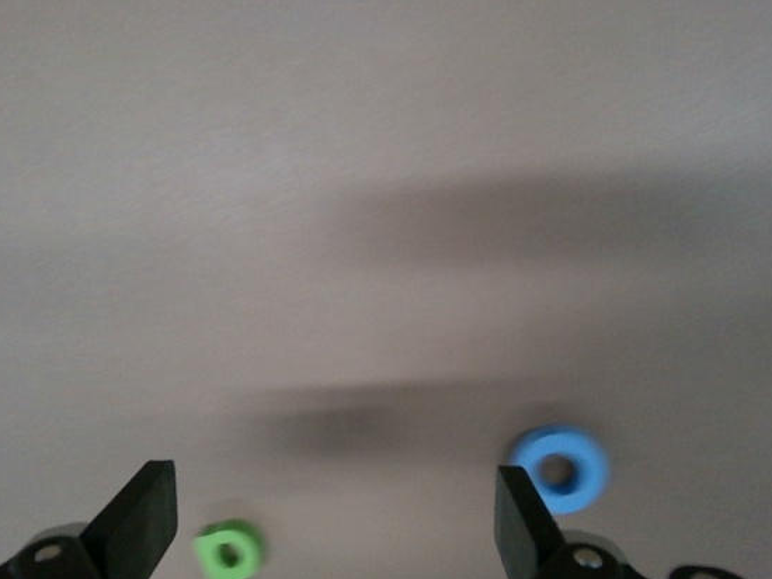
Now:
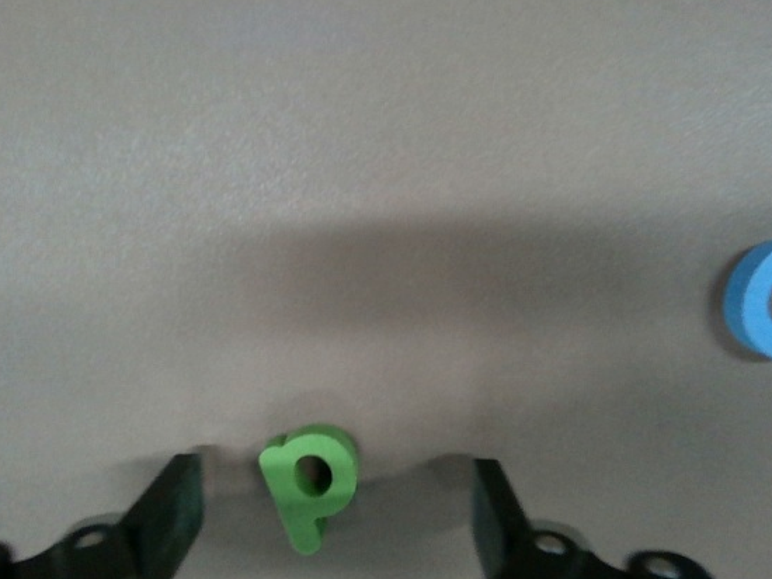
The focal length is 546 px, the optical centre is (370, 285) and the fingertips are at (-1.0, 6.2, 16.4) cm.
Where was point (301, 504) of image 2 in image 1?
[222, 572]
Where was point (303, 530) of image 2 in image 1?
out of view
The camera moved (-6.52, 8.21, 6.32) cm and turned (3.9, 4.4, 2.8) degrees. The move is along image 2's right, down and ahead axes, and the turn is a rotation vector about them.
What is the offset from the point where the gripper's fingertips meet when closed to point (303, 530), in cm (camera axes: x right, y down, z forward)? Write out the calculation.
In image 1: out of view, so can't triangulate
Estimated depth ≈ 14.7 cm
Right of the camera = (x - centre x) · depth / focal length = (303 - 370) · 14.7 / 546 = -1.8 cm
Down from the camera = (y - centre y) · depth / focal length = (530 - 285) · 14.7 / 546 = 6.6 cm
From the fingertips = (right, down, depth) - fingertips = (-1.8, 6.6, 14.7) - (-1.0, 6.2, 16.4) = (-0.8, 0.4, -1.7) cm
Between the fingers? yes
